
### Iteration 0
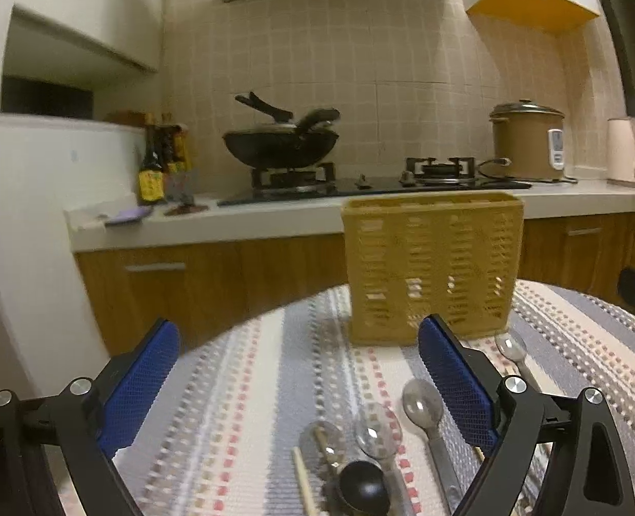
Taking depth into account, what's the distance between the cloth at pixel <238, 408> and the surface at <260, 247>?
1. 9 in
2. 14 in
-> 2. 14 in
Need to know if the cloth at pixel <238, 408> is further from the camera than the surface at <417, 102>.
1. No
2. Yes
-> 1. No
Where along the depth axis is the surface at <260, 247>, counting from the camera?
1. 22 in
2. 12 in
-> 1. 22 in
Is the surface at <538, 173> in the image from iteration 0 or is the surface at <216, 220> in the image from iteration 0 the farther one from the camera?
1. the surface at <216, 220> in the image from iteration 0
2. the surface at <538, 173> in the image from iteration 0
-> 2. the surface at <538, 173> in the image from iteration 0

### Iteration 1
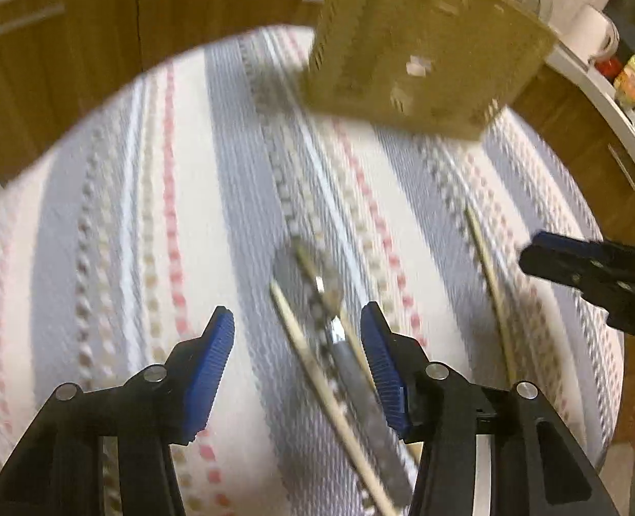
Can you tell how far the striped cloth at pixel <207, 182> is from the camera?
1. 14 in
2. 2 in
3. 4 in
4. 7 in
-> 4. 7 in
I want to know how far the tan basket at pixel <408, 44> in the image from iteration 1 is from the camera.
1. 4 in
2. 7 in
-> 2. 7 in

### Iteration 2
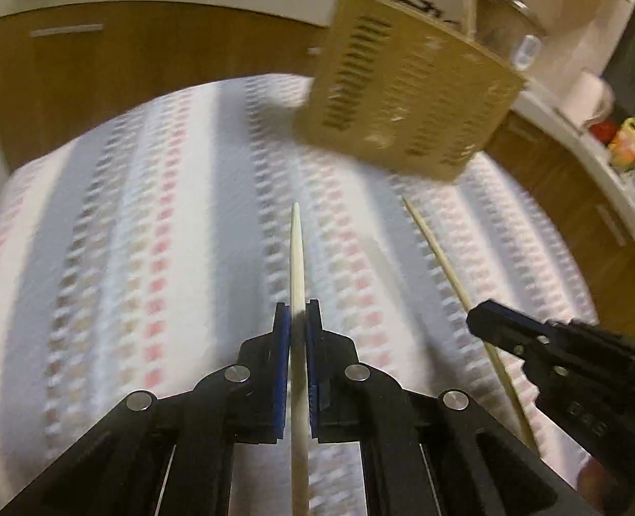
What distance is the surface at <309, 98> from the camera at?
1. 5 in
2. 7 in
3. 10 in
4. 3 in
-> 3. 10 in
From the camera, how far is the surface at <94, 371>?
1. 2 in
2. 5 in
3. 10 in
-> 2. 5 in
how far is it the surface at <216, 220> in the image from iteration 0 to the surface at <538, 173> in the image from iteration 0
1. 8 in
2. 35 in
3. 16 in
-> 2. 35 in

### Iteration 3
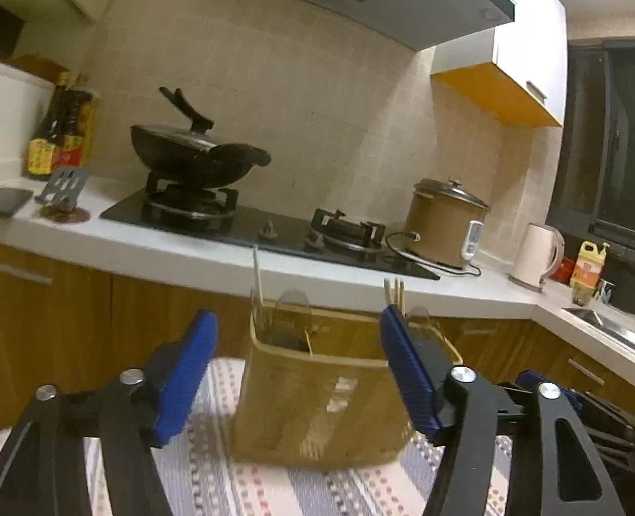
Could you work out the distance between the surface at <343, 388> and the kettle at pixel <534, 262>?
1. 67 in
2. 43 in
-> 2. 43 in
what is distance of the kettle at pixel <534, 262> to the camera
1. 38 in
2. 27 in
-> 1. 38 in
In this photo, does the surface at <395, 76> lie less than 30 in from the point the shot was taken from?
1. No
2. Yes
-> 1. No
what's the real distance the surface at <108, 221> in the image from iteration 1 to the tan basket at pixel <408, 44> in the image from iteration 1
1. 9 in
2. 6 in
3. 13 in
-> 1. 9 in
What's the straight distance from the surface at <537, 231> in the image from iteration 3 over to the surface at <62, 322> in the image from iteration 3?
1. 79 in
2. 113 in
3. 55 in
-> 3. 55 in
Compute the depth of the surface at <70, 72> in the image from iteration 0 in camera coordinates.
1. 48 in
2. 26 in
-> 2. 26 in
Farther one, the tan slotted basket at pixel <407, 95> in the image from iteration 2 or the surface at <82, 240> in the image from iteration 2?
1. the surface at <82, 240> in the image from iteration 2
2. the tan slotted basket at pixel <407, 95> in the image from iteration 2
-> 2. the tan slotted basket at pixel <407, 95> in the image from iteration 2
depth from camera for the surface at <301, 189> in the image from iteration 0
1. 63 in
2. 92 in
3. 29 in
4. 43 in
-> 3. 29 in
